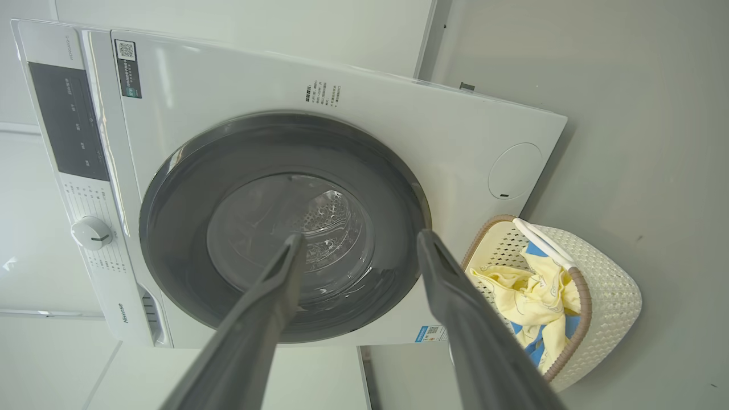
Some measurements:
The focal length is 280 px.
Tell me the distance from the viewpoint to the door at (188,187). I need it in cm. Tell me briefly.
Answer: Close to 39.4 centimetres.
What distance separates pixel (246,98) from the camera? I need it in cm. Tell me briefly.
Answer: Around 38.0 centimetres.
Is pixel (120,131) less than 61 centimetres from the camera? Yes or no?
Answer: yes
